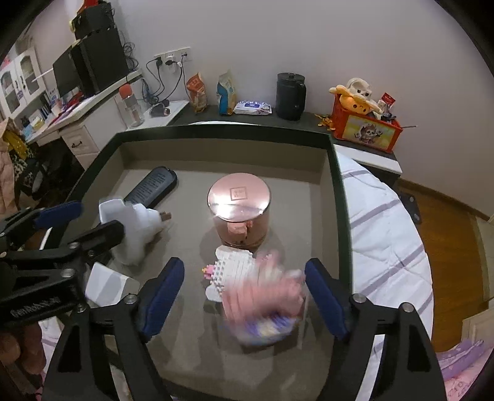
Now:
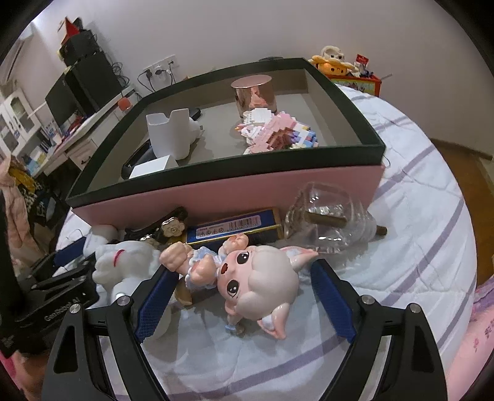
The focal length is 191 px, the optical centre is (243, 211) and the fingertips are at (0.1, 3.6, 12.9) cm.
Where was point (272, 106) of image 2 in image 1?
[260, 228]
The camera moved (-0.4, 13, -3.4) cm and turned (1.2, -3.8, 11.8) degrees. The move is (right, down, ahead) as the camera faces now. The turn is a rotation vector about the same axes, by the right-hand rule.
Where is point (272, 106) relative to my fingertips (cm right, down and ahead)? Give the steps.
Match in image 1: (260, 228)
Lens distortion: too large to triangulate
Depth ≈ 18.4 cm
Right of the camera ≈ 3.2 cm
Down from the camera ≈ -11.5 cm
Offset = (right, down, depth) - fingertips = (3.2, -11.5, 18.4) - (0.1, 3.6, 12.9) = (3.1, -15.1, 5.5) cm
Would the fingertips close on that exact spot? no
